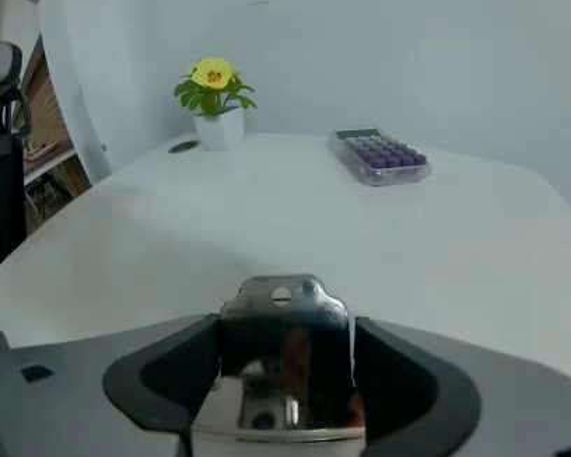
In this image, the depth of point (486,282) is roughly 12.7 centimeters.
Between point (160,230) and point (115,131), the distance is 72.1 centimeters.
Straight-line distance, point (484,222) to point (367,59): 37.4 centimeters.
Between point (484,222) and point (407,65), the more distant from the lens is point (407,65).
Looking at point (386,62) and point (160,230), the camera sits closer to point (160,230).
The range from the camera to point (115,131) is 60.6 centimeters.
